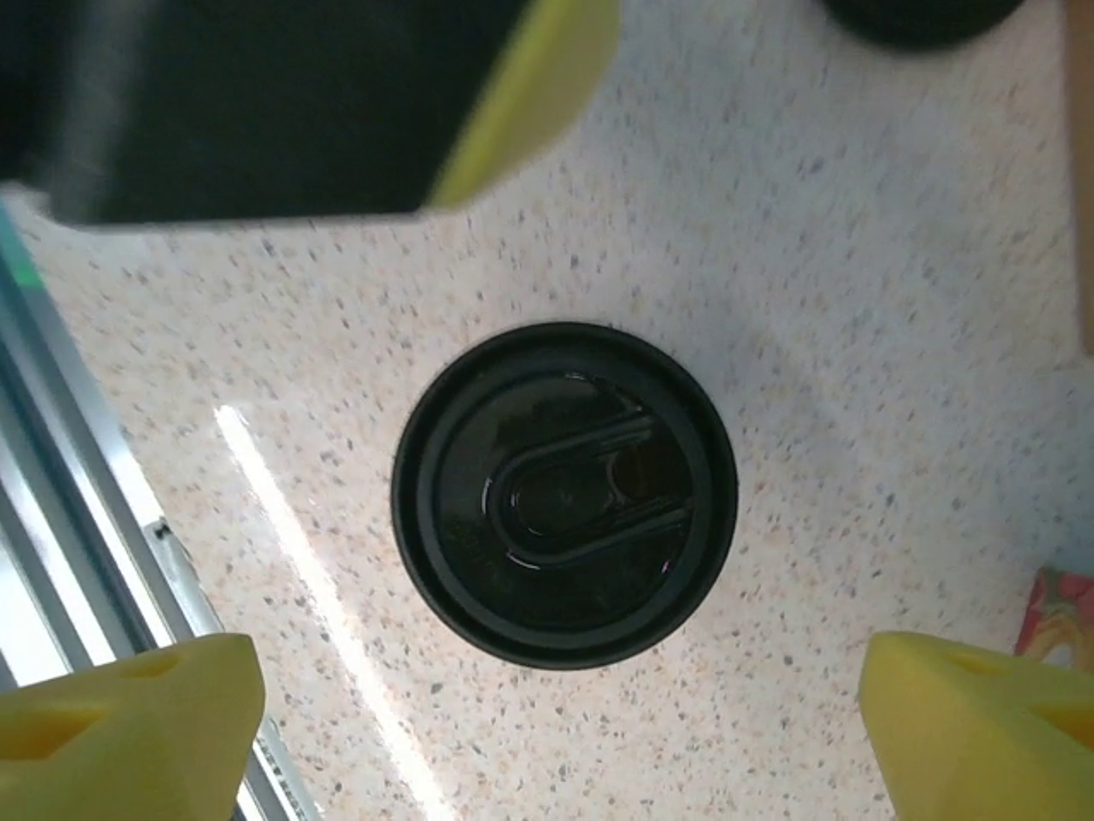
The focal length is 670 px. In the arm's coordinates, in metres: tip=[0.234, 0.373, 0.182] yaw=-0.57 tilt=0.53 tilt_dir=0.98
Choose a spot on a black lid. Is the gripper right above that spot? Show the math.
Black lid: pixel (564, 486)
Where the gripper would land: (554, 583)
Error right in the picture ≈ 0.003 m
Error up in the picture ≈ 0.023 m
Picture right, in the arm's axes = (cos(yaw), sin(yaw)) = (cos(-0.57), sin(-0.57)) = (0.842, -0.540)
Picture up, in the arm's axes = (-sin(yaw), cos(yaw)) = (0.540, 0.842)
Move = error right × picture right + error up × picture up = 0.003 × (0.842, -0.540) + 0.023 × (0.540, 0.842) = (0.015, 0.018) m
New position = tip + move = (0.234, 0.373) + (0.015, 0.018) = (0.249, 0.391) m
Distance to move = √(0.015² + 0.018²) = 0.023 m
Lined up (within 0.02 m)? 0.023 ≥ 0.02, so no
